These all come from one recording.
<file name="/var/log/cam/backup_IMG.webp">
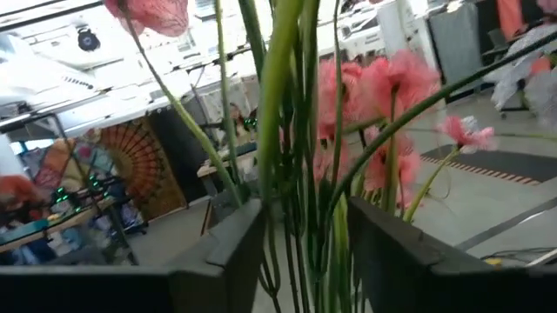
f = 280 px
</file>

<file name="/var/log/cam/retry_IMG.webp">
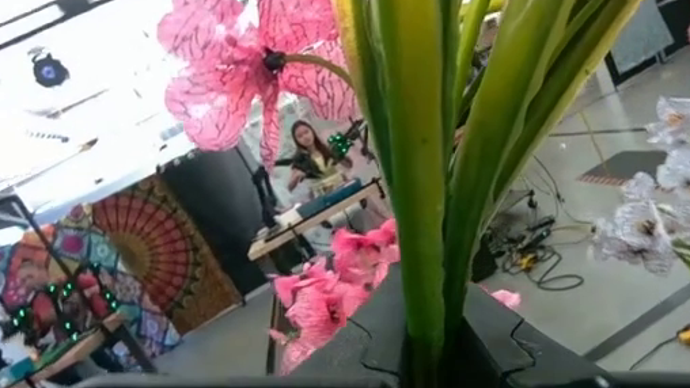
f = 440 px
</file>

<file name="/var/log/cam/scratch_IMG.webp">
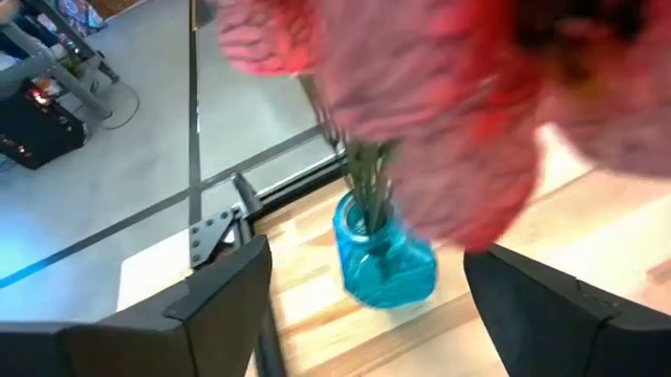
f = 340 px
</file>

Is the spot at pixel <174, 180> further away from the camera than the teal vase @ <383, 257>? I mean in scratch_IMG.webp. Yes.
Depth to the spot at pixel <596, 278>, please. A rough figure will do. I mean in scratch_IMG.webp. Roughly 0.3 metres.
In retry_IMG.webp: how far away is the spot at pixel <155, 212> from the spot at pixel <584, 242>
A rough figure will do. Roughly 4.3 metres.
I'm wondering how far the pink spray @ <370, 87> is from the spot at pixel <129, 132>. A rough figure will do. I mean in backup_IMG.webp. Roughly 5.4 metres.
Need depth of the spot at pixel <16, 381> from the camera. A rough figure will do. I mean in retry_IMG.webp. Roughly 2.6 metres.
